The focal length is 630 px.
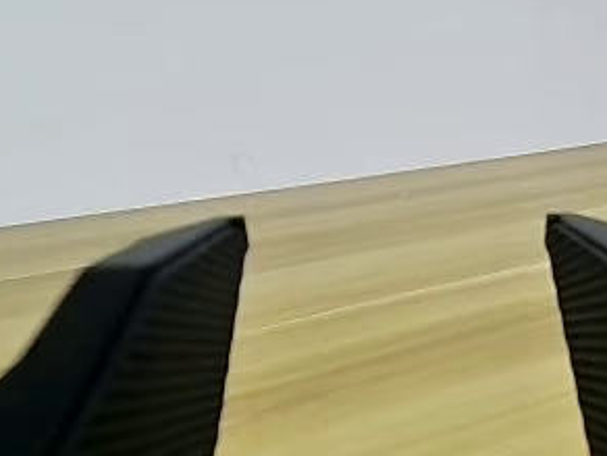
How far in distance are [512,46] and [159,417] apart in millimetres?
787

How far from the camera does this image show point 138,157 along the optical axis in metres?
0.68

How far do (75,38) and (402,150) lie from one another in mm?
380

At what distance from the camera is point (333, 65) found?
2.334 ft

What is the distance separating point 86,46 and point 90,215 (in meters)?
0.18

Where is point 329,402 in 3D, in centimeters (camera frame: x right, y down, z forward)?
(1.4, 9.0, 32.7)

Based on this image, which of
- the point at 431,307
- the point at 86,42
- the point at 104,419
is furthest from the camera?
the point at 86,42

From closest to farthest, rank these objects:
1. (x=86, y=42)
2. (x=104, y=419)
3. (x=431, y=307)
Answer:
(x=104, y=419)
(x=431, y=307)
(x=86, y=42)

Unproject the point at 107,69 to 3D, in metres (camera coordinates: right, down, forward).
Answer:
(-0.199, -0.162, 0.653)

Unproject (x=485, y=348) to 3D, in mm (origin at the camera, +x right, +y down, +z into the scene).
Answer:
(107, 70, 363)

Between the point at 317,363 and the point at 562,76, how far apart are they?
0.61m

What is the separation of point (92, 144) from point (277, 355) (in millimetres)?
388

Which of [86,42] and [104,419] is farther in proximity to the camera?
[86,42]

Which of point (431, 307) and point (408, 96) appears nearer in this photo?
point (431, 307)

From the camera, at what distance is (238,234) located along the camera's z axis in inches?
3.85

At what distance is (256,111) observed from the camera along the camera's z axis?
701mm

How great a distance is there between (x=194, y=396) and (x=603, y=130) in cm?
88.0

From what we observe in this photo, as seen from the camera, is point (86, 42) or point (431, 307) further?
point (86, 42)

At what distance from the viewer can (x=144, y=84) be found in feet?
2.18

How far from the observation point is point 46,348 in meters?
0.07

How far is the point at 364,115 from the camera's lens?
735 millimetres

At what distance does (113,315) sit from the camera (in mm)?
67

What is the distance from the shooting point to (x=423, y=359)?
1.180ft
